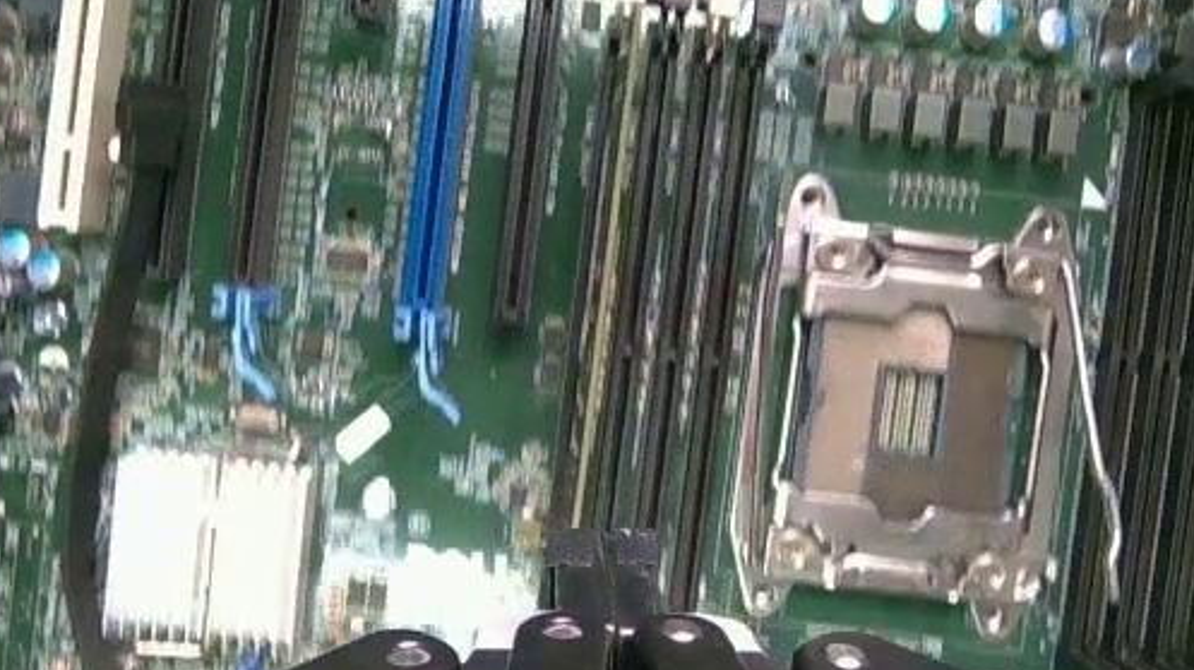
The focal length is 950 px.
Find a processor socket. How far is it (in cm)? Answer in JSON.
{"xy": [909, 361], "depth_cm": 22.1}
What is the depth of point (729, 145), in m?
0.22
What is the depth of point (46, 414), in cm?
22.5
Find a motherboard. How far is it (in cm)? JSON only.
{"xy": [652, 128], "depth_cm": 22.1}
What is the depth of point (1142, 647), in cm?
22.1
